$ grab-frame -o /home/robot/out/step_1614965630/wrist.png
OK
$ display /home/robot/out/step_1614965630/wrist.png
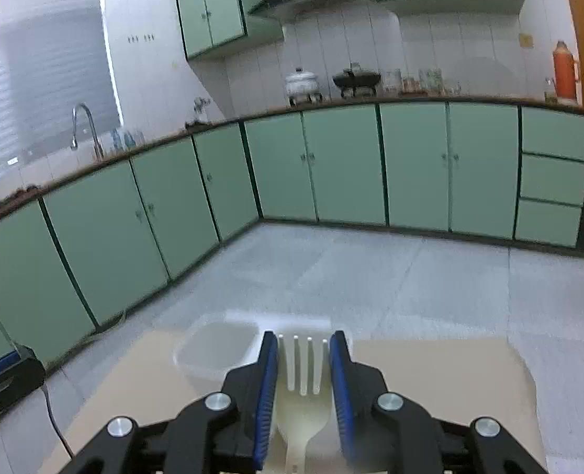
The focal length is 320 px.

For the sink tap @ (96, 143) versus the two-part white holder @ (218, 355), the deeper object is the sink tap.
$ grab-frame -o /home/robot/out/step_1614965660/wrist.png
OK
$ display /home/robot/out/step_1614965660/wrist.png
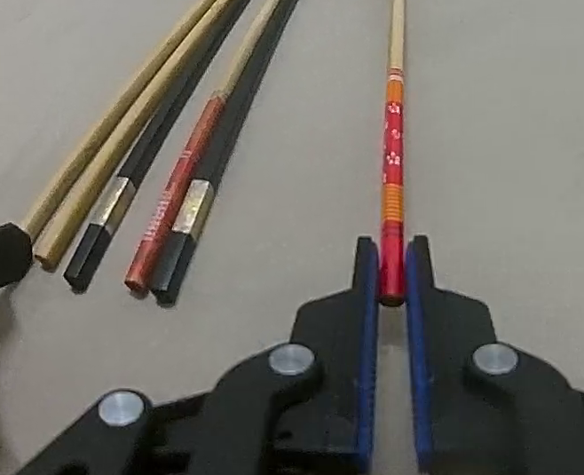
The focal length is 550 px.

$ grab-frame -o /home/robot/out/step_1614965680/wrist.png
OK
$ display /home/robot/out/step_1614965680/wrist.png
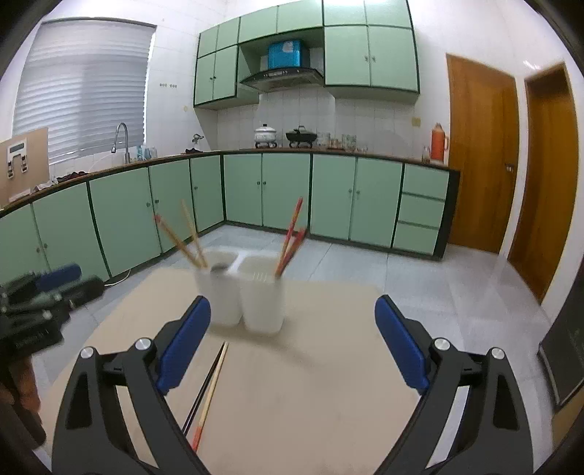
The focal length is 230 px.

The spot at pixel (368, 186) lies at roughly 1.6 metres from the camera.
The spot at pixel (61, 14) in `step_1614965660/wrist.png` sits 0.3 metres from the camera.
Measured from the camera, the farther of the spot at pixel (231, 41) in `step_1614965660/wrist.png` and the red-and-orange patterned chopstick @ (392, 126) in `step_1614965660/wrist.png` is the spot at pixel (231, 41) in `step_1614965660/wrist.png`.
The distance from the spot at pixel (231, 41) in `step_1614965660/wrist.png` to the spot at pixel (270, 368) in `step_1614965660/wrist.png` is 0.2 metres.
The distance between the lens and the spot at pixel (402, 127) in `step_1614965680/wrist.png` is 1.8 metres.
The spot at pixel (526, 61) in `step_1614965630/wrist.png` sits 1.3 metres from the camera.
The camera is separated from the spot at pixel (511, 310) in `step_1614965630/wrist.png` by 1.0 metres.
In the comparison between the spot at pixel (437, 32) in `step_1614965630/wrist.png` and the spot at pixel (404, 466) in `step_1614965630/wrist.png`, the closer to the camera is the spot at pixel (404, 466) in `step_1614965630/wrist.png`.
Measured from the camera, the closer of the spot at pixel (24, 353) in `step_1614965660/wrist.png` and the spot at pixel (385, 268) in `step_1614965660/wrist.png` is the spot at pixel (385, 268) in `step_1614965660/wrist.png`.
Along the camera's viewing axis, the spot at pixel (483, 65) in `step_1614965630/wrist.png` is 1.5 metres out.
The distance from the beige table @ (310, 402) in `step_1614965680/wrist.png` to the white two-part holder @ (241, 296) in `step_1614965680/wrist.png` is 0.2 metres.
